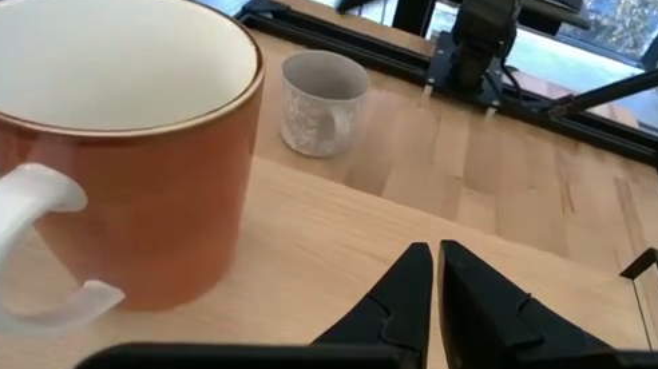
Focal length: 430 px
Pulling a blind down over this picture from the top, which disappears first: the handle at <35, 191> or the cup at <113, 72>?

the cup

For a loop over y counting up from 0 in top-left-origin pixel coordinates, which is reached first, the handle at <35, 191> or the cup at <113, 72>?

the cup

